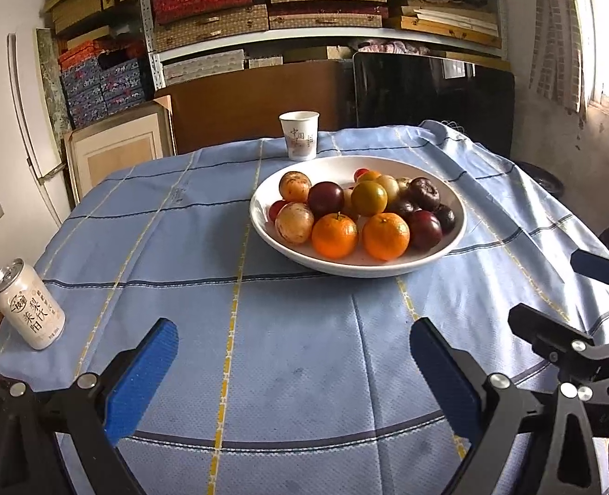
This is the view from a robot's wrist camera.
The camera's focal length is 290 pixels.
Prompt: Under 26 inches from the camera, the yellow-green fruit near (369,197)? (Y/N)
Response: Y

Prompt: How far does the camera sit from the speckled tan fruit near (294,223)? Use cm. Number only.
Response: 28.5

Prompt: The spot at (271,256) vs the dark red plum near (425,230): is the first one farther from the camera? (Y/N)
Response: Y

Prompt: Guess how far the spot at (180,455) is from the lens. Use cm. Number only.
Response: 14.8

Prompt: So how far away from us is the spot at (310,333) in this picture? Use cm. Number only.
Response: 23.1

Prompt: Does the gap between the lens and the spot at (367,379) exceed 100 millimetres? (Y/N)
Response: Y

